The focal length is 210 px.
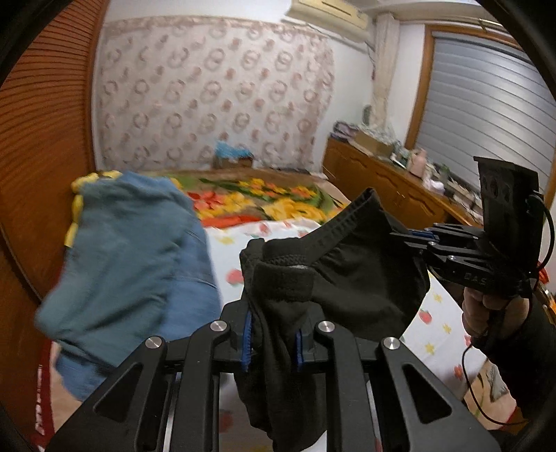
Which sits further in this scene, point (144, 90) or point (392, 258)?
point (144, 90)

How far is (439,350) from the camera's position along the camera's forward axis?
238 mm

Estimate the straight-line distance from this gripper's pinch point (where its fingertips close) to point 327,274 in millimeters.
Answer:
47

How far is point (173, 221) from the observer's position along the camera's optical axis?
0.681ft

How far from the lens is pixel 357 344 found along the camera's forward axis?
6.3 cm

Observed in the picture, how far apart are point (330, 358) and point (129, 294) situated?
6.10 inches

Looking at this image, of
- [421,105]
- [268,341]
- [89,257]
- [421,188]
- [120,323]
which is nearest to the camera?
[268,341]

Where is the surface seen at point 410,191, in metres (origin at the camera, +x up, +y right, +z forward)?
(0.310, 0.976, 1.274)

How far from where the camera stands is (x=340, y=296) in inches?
5.70

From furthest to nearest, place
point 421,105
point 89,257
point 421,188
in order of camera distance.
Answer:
point 421,105, point 421,188, point 89,257

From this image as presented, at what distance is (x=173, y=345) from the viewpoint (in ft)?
0.21

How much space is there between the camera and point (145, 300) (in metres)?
0.14

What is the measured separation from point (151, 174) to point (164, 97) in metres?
0.86

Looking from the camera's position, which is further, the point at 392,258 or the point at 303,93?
the point at 303,93

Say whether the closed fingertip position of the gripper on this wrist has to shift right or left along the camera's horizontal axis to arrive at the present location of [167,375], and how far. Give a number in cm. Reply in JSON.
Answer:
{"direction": "left", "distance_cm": 3.6}

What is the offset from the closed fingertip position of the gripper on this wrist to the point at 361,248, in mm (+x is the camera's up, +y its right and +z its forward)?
(24, 70, 29)

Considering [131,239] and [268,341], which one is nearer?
[268,341]

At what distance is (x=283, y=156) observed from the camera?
6.740 ft

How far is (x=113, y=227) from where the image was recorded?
0.18m

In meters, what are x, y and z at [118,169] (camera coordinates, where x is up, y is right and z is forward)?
(0.619, -1.456, 1.574)

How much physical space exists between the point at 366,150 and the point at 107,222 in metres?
1.94

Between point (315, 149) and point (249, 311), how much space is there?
2.30 meters

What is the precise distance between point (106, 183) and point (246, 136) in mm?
1890

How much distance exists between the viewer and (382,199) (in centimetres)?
153.2

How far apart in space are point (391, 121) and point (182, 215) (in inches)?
87.76

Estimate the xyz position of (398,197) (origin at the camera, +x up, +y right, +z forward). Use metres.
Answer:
(0.275, 0.932, 1.383)

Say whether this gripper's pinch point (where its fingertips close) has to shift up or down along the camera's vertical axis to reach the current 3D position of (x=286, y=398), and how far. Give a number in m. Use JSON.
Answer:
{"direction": "down", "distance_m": 0.035}
